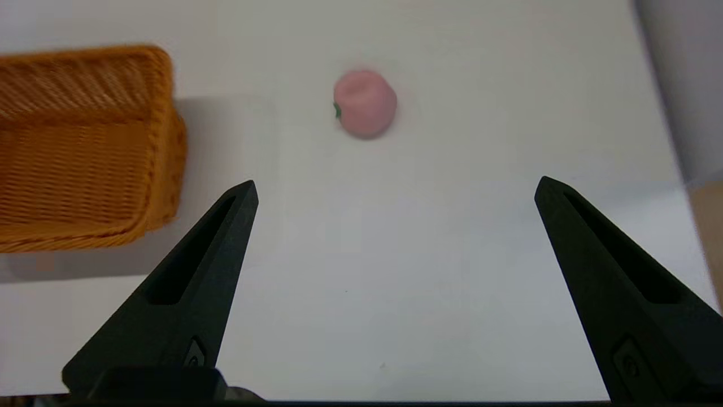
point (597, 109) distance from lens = 37.3cm
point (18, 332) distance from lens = 35.9cm
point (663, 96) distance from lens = 37.6cm
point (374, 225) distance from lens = 36.0cm
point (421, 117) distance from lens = 38.5cm
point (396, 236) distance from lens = 35.6cm
